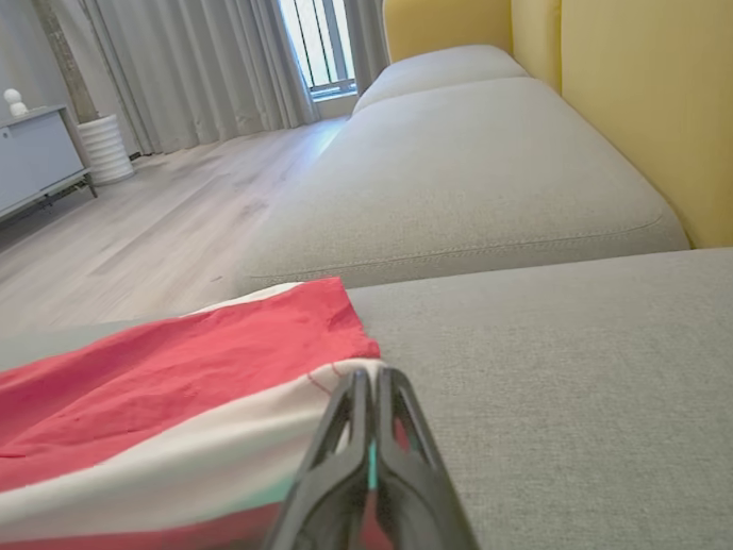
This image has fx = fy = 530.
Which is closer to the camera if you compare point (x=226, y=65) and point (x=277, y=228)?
Point (x=277, y=228)
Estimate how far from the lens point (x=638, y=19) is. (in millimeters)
About 790 mm
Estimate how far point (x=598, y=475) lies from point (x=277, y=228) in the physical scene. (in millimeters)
About 583 mm
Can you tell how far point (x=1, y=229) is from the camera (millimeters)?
About 2813 mm
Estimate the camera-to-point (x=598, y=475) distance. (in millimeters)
About 229 mm
